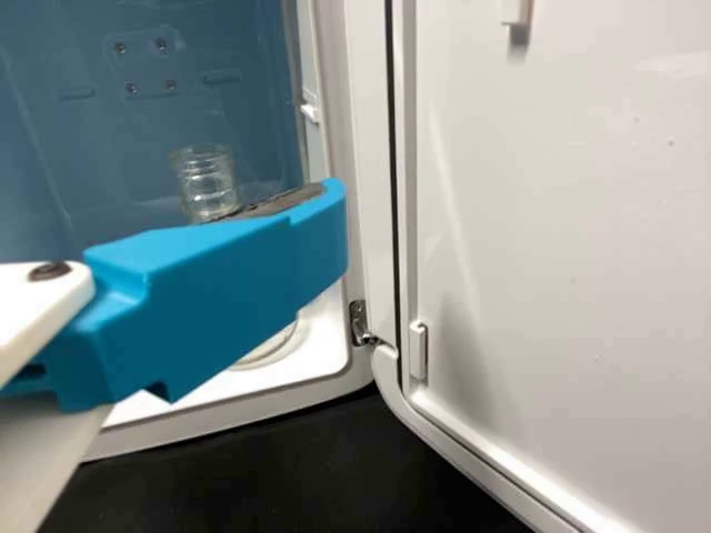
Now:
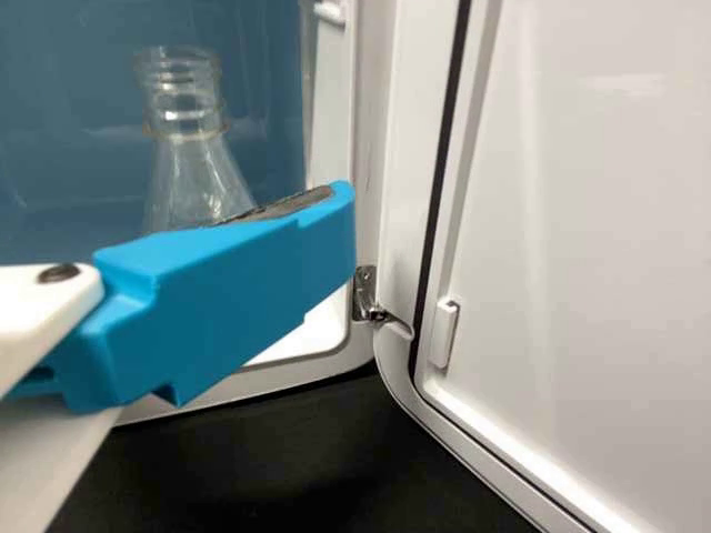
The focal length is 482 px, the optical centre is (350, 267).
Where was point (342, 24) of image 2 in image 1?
[316, 123]
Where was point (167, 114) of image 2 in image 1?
[196, 197]
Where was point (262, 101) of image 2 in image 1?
[278, 171]
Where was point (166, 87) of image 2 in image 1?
[194, 177]
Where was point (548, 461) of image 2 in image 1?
[508, 451]
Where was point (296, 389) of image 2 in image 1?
[312, 408]
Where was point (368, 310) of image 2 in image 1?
[362, 336]
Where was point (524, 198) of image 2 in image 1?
[454, 240]
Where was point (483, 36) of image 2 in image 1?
[407, 128]
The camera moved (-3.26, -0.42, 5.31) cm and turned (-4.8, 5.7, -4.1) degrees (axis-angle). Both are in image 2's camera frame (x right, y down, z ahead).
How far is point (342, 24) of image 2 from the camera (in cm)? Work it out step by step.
Match in image 1: (316, 123)
Lens distortion: small
Corrected for the turn = (316, 123) rotated by (4.8, -5.7, 4.1) degrees = (278, 72)
Parallax in x = 278 - 342 = -64 px
Pixels from centre = 278 - 350 = -72 px
Depth = (focal length * move right - pixels from centre * move ahead) / parallax = (482 * (-3.26) - (-72) * 5.31) / (-64) = (-1571.32 - (-382.32)) / (-64) = -1189 / (-64) = 18.6 cm
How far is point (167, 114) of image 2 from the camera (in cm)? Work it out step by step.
Match in image 1: (196, 197)
Lens distortion: small
Corrected for the turn = (196, 197) rotated by (4.8, -5.7, 4.1) degrees = (145, 138)
Parallax in y = 138 - 114 = 24 px
Pixels from centre = 138 - 267 = -129 px
Depth = (focal length * move down - pixels from centre * move ahead) / parallax = (482 * (-0.42) - (-129) * 5.31) / 24 = (-202.44 - (-684.99)) / 24 = 482.55 / 24 = 20.1 cm
